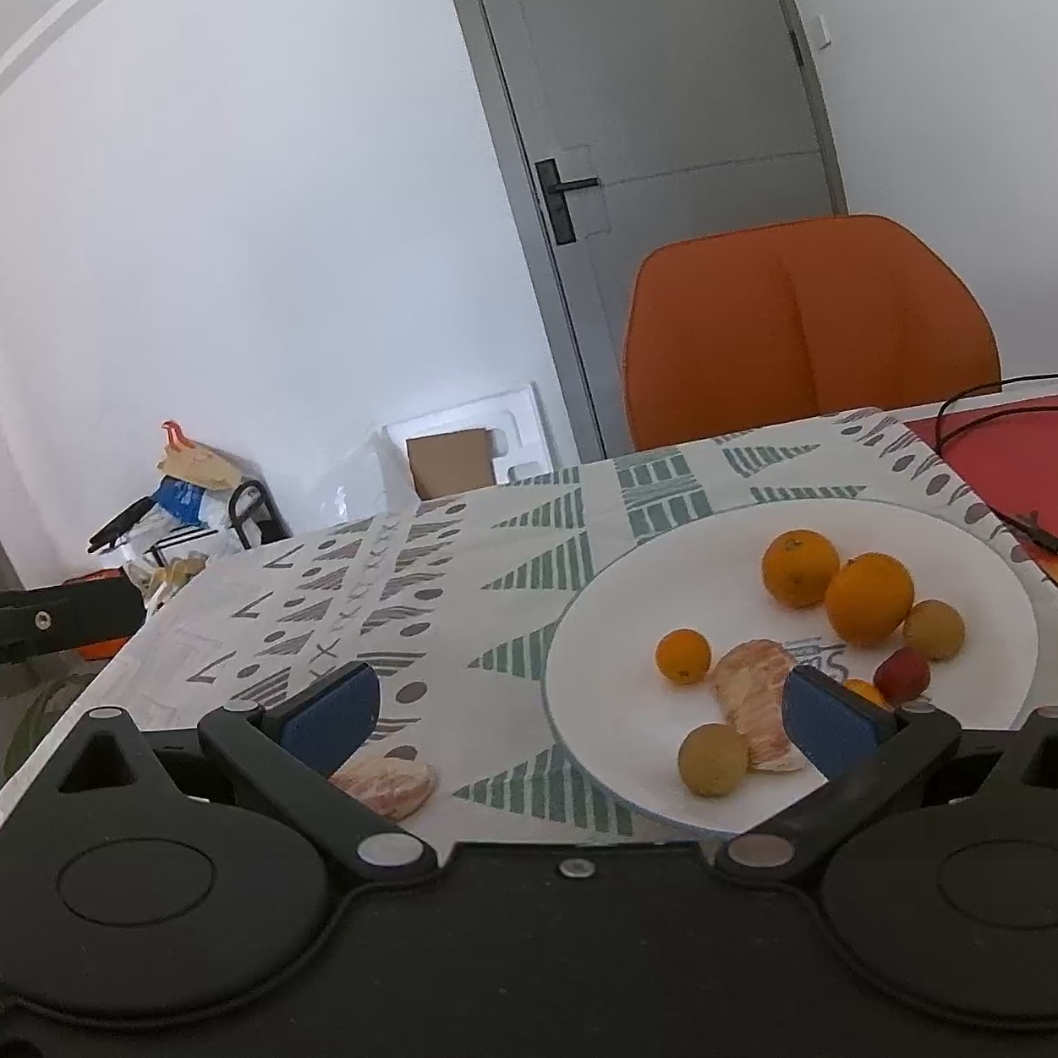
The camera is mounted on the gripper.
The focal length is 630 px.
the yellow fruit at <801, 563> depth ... 281 millimeters
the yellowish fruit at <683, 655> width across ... 24 millimeters
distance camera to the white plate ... 250 millimeters
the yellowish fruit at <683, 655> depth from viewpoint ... 263 millimeters
